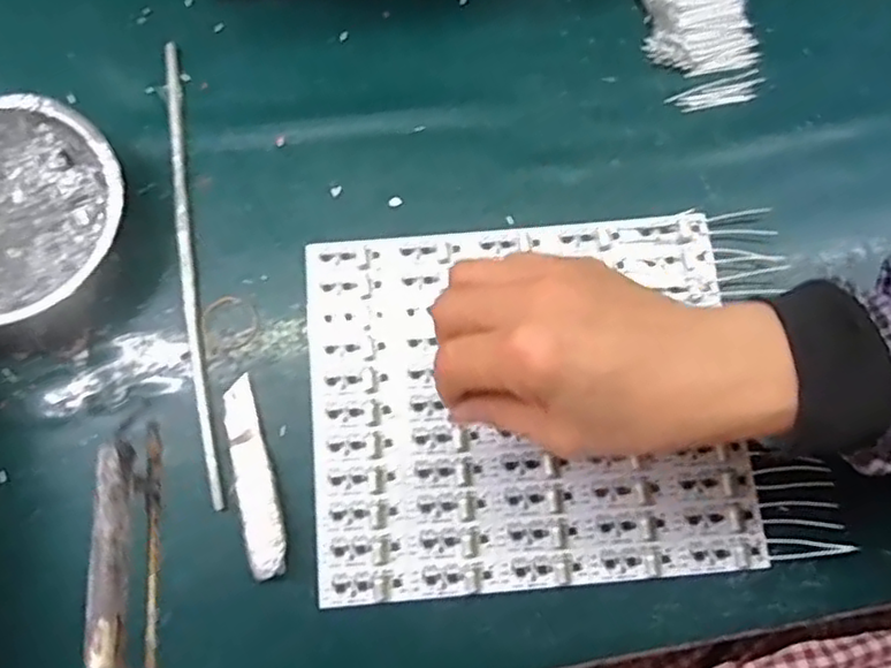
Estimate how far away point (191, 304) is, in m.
0.407
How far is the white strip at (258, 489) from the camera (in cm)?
37.9
